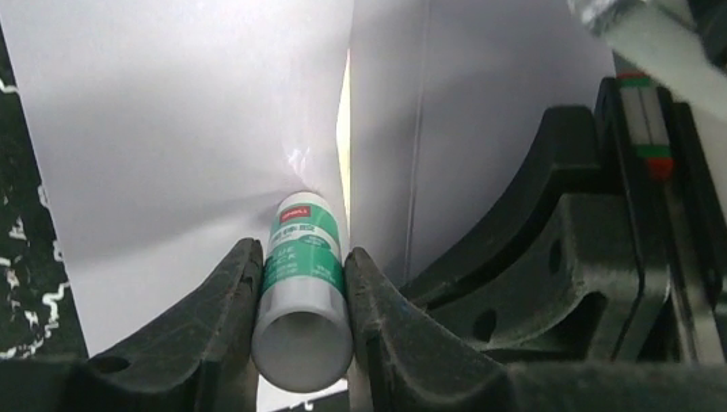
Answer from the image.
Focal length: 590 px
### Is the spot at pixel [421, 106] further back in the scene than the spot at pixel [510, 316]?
Yes

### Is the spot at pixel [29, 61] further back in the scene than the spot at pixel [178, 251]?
No

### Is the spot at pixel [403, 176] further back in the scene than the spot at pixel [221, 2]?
Yes

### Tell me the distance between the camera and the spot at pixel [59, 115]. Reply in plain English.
Approximately 137 mm.

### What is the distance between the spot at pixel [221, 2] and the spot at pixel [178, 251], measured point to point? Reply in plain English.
The distance is about 73 mm.

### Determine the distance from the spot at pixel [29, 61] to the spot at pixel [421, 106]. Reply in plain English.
It's about 109 mm.

